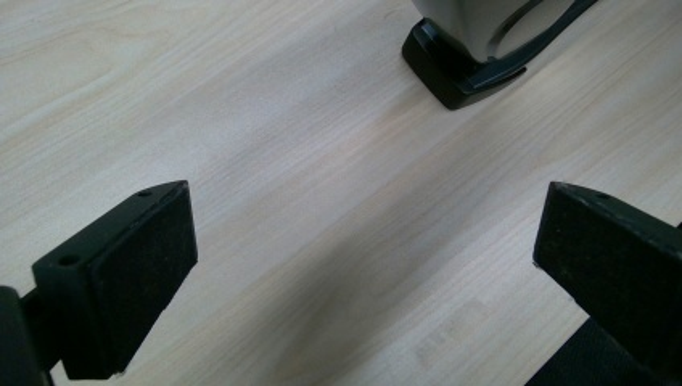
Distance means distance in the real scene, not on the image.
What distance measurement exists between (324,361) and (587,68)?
20.8 cm

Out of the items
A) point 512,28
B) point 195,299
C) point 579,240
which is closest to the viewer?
point 579,240

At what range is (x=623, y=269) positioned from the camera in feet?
0.225

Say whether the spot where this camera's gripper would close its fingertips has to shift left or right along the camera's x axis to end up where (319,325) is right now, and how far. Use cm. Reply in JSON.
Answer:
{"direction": "left", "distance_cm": 1.9}

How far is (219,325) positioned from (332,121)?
105 millimetres

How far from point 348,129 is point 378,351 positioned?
0.102 metres

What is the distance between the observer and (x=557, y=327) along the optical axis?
6.21 inches

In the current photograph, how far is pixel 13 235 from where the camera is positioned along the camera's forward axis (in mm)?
145

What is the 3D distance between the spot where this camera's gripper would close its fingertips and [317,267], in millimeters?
56

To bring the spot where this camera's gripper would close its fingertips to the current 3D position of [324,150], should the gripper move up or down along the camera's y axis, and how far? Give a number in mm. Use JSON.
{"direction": "up", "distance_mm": 22}

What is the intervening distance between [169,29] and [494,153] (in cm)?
17.5

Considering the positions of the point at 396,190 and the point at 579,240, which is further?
the point at 396,190

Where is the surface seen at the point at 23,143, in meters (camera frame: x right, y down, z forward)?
(-0.142, -0.022, 0.155)

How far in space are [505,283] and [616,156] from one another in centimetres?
9.5

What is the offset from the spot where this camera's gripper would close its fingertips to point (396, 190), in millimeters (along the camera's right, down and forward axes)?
(16, -3, 54)

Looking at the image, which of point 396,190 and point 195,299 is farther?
point 396,190

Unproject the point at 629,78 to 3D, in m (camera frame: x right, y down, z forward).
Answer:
(0.163, -0.065, 0.195)

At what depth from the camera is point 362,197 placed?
0.164m

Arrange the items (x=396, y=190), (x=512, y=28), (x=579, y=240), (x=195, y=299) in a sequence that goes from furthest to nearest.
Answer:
1. (x=396, y=190)
2. (x=195, y=299)
3. (x=512, y=28)
4. (x=579, y=240)

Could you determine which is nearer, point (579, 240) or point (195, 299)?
point (579, 240)

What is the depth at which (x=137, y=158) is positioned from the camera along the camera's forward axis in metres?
0.158

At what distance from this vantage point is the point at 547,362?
0.154m

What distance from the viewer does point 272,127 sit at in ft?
0.550

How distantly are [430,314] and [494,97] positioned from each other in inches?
4.56

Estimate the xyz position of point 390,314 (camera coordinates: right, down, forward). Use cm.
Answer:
(2.1, 5.3, 15.2)

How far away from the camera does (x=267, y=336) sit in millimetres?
145

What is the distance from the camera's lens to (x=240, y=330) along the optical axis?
145mm
